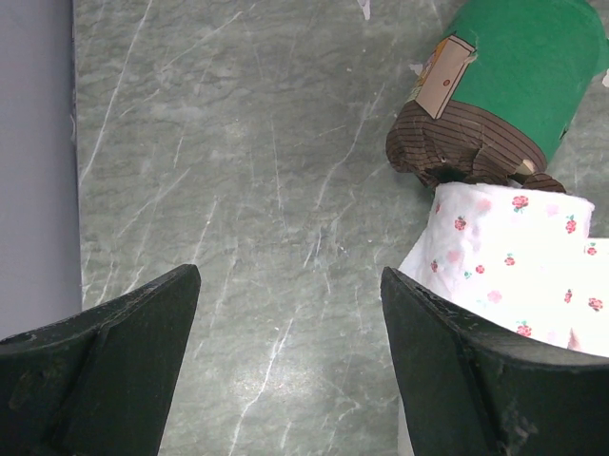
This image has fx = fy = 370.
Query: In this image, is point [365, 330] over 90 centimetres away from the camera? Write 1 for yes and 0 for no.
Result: 0
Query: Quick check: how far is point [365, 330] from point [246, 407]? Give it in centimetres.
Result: 13.4 centimetres
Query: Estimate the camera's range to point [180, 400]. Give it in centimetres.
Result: 35.1 centimetres
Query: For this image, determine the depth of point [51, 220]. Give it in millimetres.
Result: 341 millimetres
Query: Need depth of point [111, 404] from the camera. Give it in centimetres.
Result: 8.4 centimetres
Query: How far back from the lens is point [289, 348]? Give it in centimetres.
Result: 34.9 centimetres
